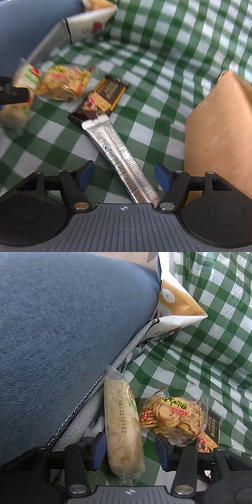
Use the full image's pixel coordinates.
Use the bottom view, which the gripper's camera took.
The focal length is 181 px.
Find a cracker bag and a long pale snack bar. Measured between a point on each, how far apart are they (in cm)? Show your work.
Cracker bag: at (173, 418), depth ≈ 20.3 cm
Long pale snack bar: at (123, 428), depth ≈ 15.6 cm
Offset across the image ≈ 5.5 cm
Depth offset = 20.3 - 15.6 = 4.7 cm
Total distance = √(offset across the image² + depth offset²) = √(5.5² + 4.7²) = 7.2 cm
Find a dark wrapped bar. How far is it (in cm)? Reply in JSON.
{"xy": [212, 432], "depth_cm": 24.6}
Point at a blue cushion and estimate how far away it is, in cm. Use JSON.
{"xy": [28, 341], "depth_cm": 7.2}
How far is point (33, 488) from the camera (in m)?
0.055
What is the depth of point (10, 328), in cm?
6.2
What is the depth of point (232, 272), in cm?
29.8
